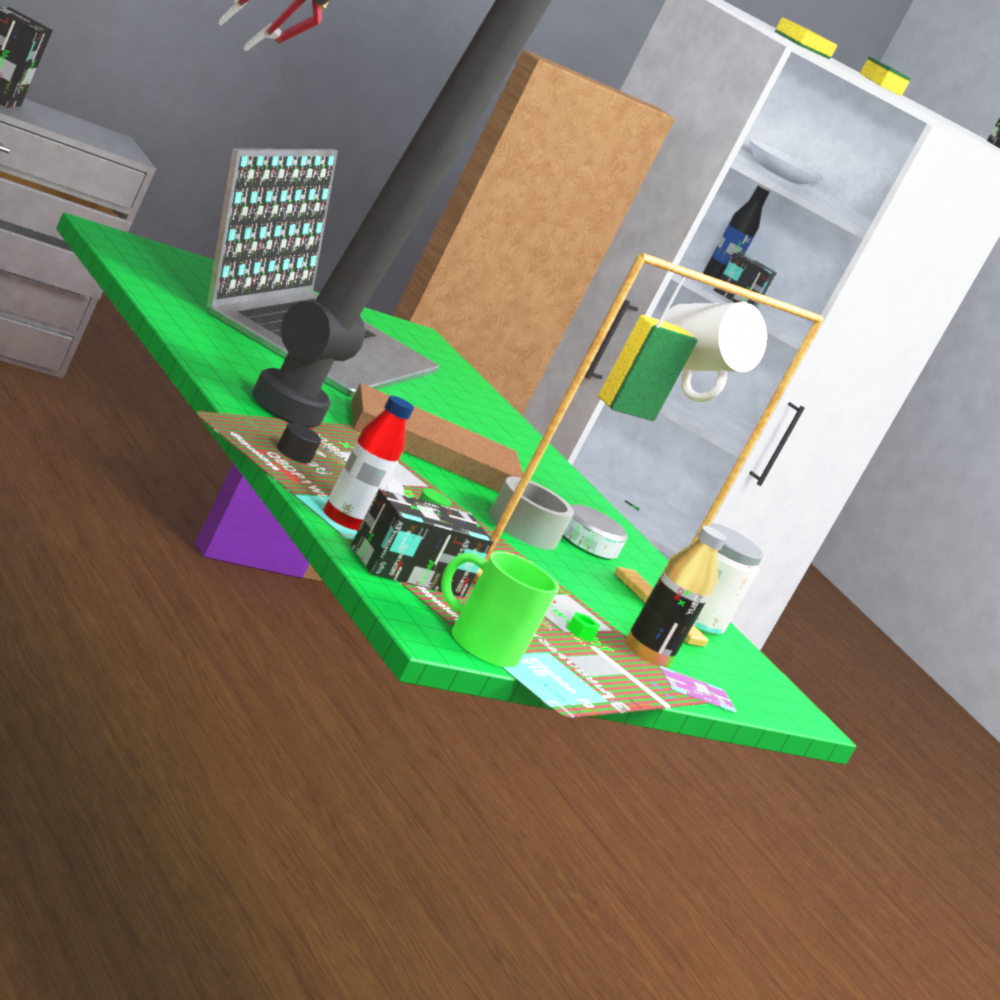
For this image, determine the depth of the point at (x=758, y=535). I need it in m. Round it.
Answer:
4.0 metres.
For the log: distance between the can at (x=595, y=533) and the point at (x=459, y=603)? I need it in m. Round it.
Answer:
0.5 metres.
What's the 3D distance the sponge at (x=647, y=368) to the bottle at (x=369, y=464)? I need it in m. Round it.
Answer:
0.3 metres.
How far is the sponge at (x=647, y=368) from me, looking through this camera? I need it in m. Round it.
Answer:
2.3 metres.
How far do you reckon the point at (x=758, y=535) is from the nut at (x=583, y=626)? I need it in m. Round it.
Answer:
1.8 metres.
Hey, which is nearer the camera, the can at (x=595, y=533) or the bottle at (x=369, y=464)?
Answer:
The bottle.
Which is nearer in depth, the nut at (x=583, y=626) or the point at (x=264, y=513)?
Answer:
The nut at (x=583, y=626).
